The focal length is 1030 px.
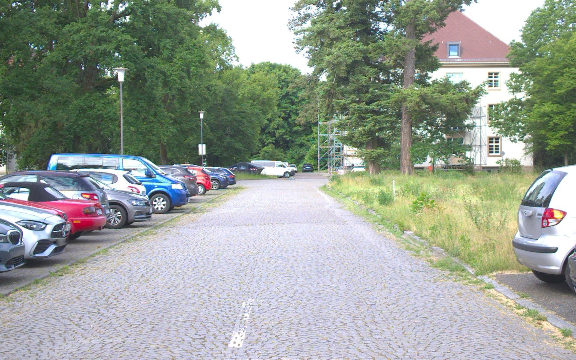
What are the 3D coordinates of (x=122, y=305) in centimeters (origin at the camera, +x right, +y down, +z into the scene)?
(-178, 140, 1118)

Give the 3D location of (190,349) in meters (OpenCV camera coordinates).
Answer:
(-0.79, 1.42, 8.49)

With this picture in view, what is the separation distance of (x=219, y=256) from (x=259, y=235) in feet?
16.0

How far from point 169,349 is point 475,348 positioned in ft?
8.39

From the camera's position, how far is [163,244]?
65.6ft

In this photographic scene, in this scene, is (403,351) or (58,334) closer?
(403,351)

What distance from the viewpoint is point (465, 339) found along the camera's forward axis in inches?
359

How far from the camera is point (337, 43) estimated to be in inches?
2942

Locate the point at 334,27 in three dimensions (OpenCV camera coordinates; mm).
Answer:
(3453, -10660, 73991)

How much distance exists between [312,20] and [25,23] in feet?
70.0

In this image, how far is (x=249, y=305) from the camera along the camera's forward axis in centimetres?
1106

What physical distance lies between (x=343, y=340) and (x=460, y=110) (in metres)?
66.8

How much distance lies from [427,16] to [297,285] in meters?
58.3

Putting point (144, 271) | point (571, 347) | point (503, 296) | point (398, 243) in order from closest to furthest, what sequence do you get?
point (571, 347) → point (503, 296) → point (144, 271) → point (398, 243)

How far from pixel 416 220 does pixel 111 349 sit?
1589 cm

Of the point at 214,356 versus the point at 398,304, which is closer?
the point at 214,356

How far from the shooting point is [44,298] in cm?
1250

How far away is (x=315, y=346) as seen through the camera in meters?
8.52

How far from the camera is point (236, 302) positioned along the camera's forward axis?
37.3 ft

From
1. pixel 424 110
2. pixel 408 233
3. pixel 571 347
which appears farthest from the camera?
pixel 424 110

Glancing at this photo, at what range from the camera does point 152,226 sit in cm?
2669

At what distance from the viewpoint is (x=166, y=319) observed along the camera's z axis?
10.1 m
